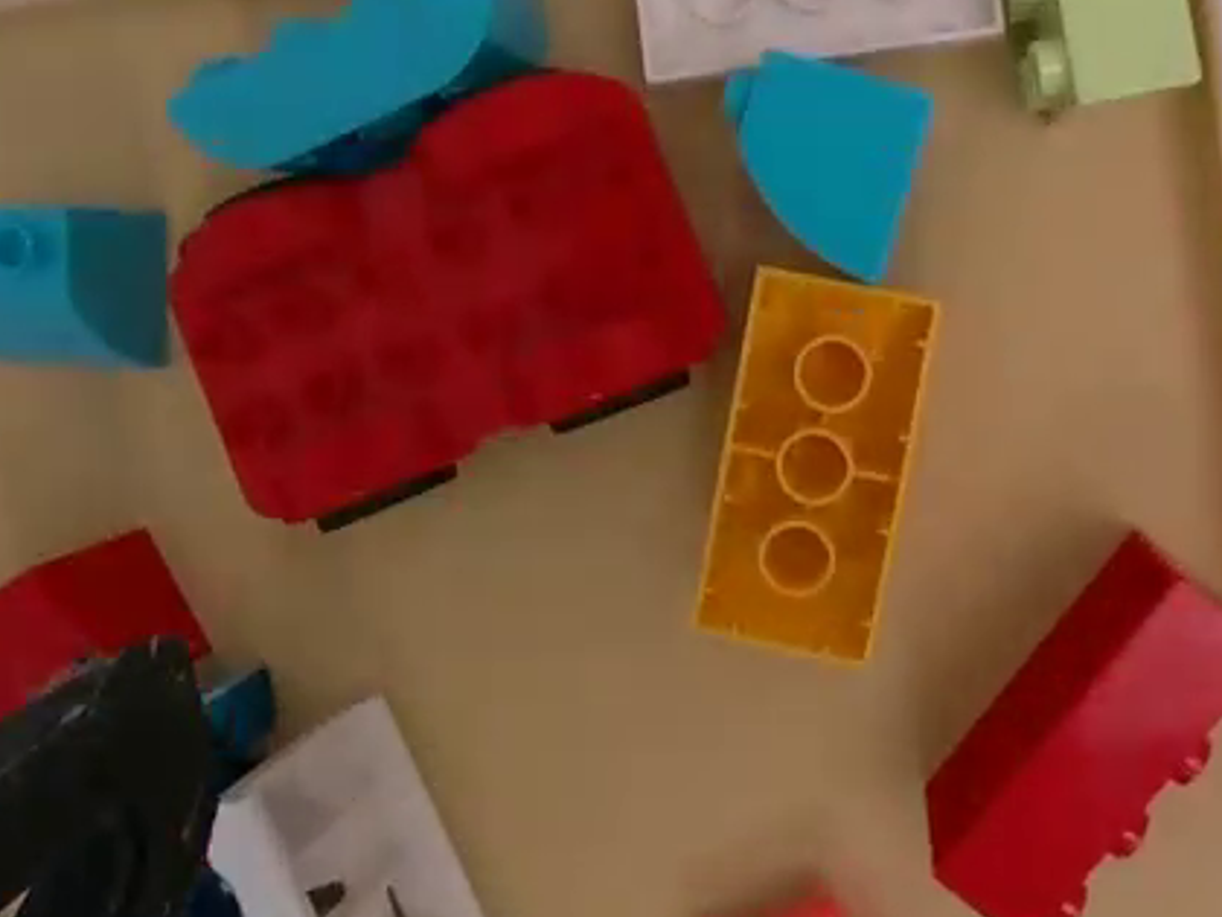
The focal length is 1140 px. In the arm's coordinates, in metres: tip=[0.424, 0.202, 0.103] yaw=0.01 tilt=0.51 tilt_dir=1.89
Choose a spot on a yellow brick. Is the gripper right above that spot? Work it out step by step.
Yellow brick: pixel (816, 464)
Spot straight below the gripper: (857, 511)
Gap right in the picture ≈ -0.007 m
Gap up in the picture ≈ 0.008 m
Picture right, in the arm's axes = (cos(yaw), sin(yaw)) = (cos(0.01), sin(0.01)) = (1.000, 0.010)
Picture up, in the arm's axes = (-sin(yaw), cos(yaw)) = (-0.010, 1.000)
Move = gap right × picture right + gap up × picture up = -0.007 × (1.000, 0.010) + 0.008 × (-0.010, 1.000) = (-0.007, 0.008) m
New position = tip + move = (0.424, 0.202) + (-0.007, 0.008) = (0.417, 0.210) m
Distance to move = √((-0.007)² + 0.008²) = 0.011 m
Lined up (within 0.02 m)? 0.011 < 0.02, so yes
